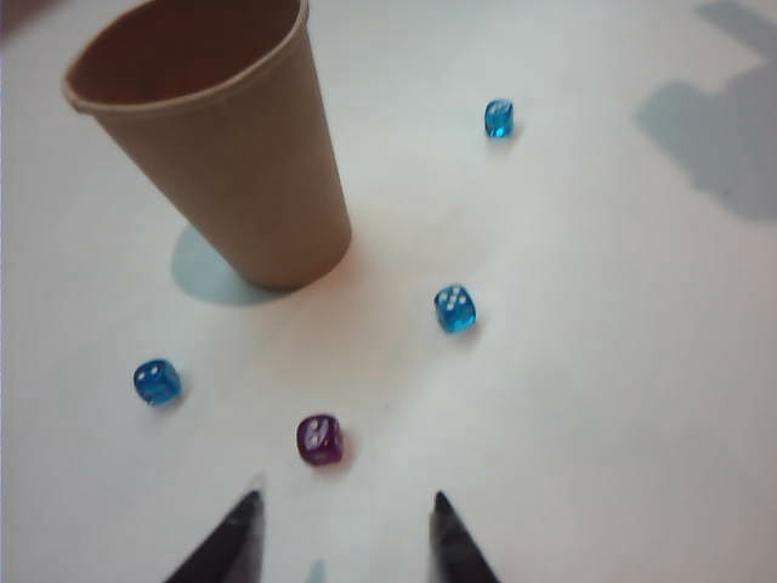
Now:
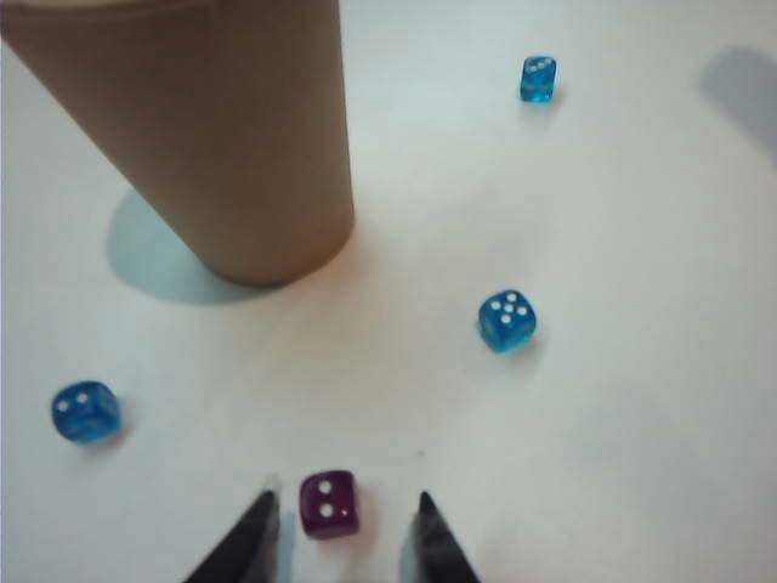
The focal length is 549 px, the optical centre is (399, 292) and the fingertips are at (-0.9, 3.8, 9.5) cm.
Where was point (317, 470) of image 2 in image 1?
[311, 414]
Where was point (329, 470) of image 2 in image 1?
[320, 414]
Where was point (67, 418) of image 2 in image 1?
[144, 385]
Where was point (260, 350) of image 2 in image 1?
[278, 336]
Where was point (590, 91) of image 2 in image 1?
[543, 126]
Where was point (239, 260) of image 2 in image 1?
[263, 269]
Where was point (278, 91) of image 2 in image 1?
[274, 150]
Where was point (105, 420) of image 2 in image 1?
[170, 388]
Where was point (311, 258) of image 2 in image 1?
[316, 266]
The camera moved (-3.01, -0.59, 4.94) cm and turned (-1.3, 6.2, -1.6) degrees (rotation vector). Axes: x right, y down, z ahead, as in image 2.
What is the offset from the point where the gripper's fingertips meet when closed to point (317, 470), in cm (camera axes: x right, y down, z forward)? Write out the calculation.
In image 1: (311, 414)
Lens distortion: small
Without the rotation = (311, 414) rotated by (1.3, -6.2, 1.6) degrees = (246, 400)
Parallax in x = 246 - 317 = -71 px
Pixels from centre = 246 - 399 = -153 px
Depth = (focal length · move right - pixels from centre · move ahead) / parallax = (549 · (-3.01) - (-153) · 4.94) / (-71) = (-1652.49 - (-755.82)) / (-71) = -896.67 / (-71) = 12.6 cm
Right of the camera = (x - centre x) · depth / focal length = (317 - 399) · 12.6 / 549 = -1.9 cm
Down from the camera = (y - centre y) · depth / focal length = (470 - 292) · 12.6 / 549 = 4.1 cm
From the fingertips = (right, down, depth) - fingertips = (-1.9, 4.1, 12.6) - (-0.9, 3.8, 9.5) = (-1.0, 0.3, 3.1) cm
Between the fingers? no
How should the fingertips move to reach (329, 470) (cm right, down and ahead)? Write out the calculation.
In image 1: (320, 414)
Lens distortion: small
Without the rotation = (320, 414) rotated by (1.3, -6.2, 1.6) degrees = (255, 400)
Parallax in x = 255 - 329 = -74 px
Pixels from centre = 255 - 399 = -144 px
Depth = (focal length · move right - pixels from centre · move ahead) / parallax = (549 · (-3.01) - (-144) · 4.94) / (-74) = (-1652.49 - (-711.36)) / (-74) = -941.13 / (-74) = 12.7 cm
Right of the camera = (x - centre x) · depth / focal length = (329 - 399) · 12.7 / 549 = -1.6 cm
Down from the camera = (y - centre y) · depth / focal length = (470 - 292) · 12.7 / 549 = 4.1 cm
From the fingertips = (right, down, depth) - fingertips = (-1.6, 4.1, 12.7) - (-0.9, 3.8, 9.5) = (-0.7, 0.3, 3.2) cm
Between the fingers? no
